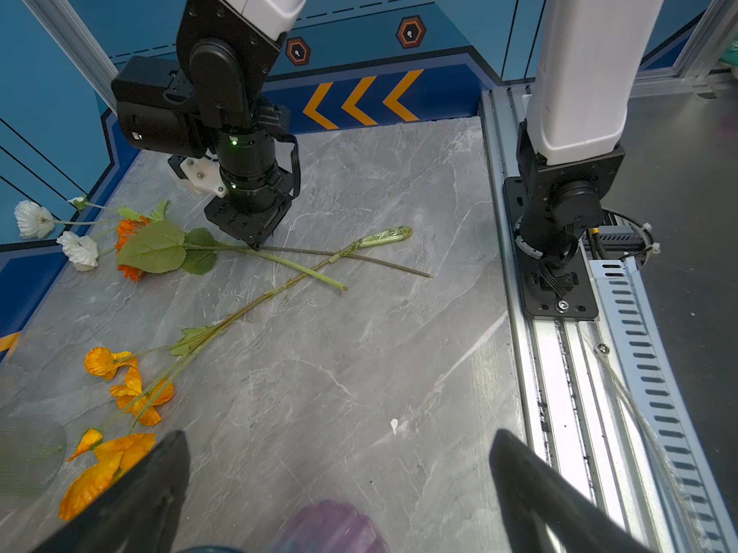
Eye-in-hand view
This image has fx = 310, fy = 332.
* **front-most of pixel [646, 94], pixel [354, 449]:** Pixel [354, 449]
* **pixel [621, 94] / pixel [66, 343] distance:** 686 millimetres
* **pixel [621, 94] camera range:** 230 millimetres
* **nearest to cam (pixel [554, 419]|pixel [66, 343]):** Pixel [554, 419]
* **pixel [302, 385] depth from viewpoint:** 355 millimetres
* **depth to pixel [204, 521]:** 299 millimetres
